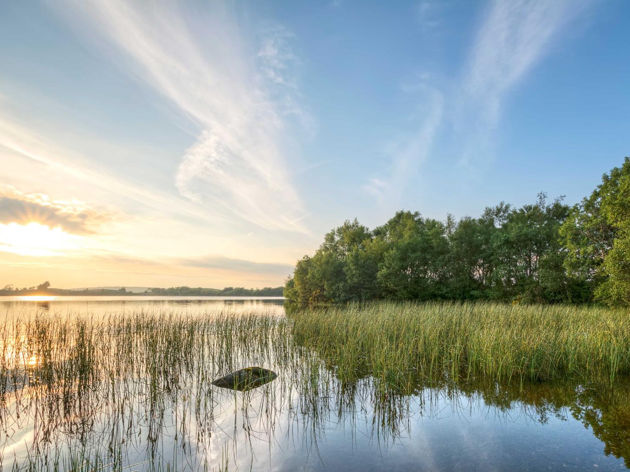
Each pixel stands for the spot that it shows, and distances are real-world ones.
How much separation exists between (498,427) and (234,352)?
266 inches

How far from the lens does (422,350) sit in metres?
7.90

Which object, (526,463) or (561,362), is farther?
(561,362)

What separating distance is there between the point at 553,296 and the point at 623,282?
9721 millimetres

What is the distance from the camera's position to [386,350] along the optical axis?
7.11 meters

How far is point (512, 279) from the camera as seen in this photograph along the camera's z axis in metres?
26.9

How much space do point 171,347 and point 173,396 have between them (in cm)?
302

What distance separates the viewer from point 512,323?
9.61 meters

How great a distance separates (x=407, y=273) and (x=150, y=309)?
1908cm

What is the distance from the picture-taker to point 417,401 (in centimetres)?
557

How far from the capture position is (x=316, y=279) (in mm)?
31897

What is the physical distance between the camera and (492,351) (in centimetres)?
695

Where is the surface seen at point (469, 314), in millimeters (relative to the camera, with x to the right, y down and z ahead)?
(5314, 2705, 11880)

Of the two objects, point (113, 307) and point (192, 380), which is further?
point (113, 307)

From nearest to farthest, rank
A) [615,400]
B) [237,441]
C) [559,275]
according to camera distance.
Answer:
1. [237,441]
2. [615,400]
3. [559,275]

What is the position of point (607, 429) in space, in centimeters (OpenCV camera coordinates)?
(371, 246, 428)

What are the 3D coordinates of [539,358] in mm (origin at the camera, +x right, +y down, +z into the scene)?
(4545, 2475, 6921)

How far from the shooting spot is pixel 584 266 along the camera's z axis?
61.0ft

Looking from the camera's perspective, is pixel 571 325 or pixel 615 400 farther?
pixel 571 325

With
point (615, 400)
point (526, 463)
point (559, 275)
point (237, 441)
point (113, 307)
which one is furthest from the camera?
point (113, 307)

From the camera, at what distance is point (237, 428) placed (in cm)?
477

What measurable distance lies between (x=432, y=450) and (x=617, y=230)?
18789mm

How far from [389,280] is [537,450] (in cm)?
2504
